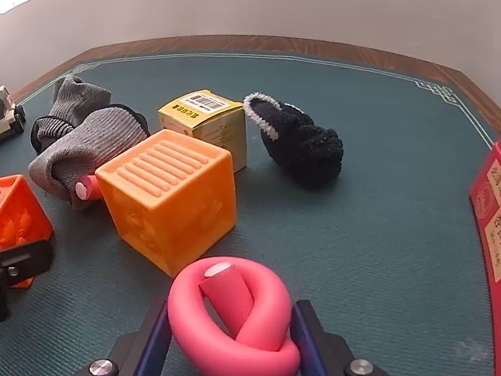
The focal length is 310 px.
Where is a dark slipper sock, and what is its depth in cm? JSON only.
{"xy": [302, 142], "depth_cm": 19.2}
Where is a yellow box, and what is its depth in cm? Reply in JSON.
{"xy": [206, 121], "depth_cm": 18.8}
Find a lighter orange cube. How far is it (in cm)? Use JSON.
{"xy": [171, 192], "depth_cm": 13.7}
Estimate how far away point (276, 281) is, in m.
0.116
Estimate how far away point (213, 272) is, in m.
0.118
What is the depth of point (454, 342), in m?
0.126
